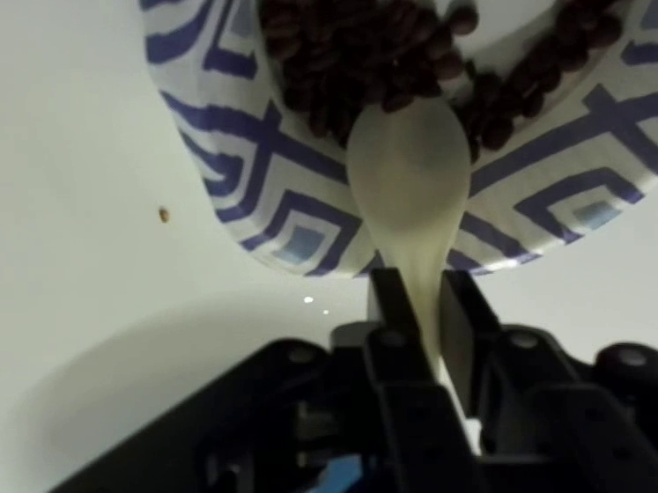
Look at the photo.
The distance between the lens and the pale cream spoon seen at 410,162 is 183 millimeters.
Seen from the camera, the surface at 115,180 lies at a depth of 187 millimeters.
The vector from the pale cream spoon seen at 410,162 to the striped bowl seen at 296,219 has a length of 36 millimeters.
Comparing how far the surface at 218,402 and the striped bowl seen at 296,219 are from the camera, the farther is the striped bowl seen at 296,219.
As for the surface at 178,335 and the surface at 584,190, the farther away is the surface at 178,335.
